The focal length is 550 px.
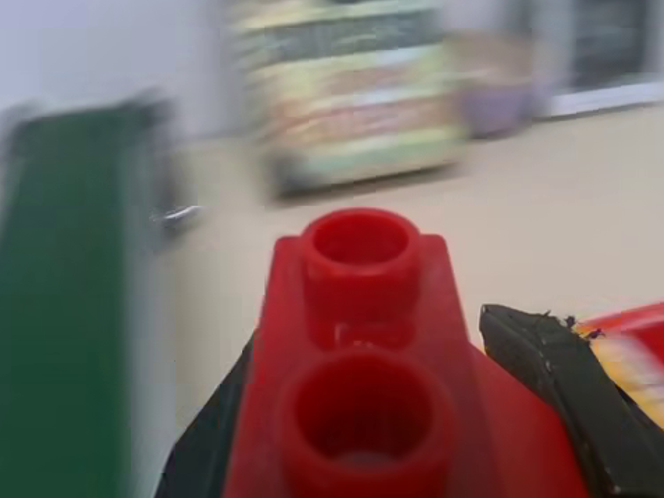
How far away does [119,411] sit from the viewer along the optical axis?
0.713ft

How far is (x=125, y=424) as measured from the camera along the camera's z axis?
0.692 feet

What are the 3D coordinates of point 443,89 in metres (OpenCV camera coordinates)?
(0.096, -0.138, 0.477)

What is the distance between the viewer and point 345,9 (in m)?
0.46

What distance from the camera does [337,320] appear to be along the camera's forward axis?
0.07 meters

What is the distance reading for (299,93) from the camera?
0.46m

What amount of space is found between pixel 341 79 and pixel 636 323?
0.32 metres

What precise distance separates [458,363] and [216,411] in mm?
31

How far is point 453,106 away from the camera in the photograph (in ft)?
1.57

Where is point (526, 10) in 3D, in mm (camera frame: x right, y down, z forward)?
(198, -243, 559)

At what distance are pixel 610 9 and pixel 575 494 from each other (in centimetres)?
60.7

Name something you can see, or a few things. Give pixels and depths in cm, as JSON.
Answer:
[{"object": "red block", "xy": [375, 426], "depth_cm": 6.3}]

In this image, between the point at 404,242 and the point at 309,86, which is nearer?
the point at 404,242

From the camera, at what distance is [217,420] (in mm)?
69

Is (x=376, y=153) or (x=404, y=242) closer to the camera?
(x=404, y=242)

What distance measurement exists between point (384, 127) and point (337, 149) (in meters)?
0.05

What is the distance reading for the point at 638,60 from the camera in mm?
565
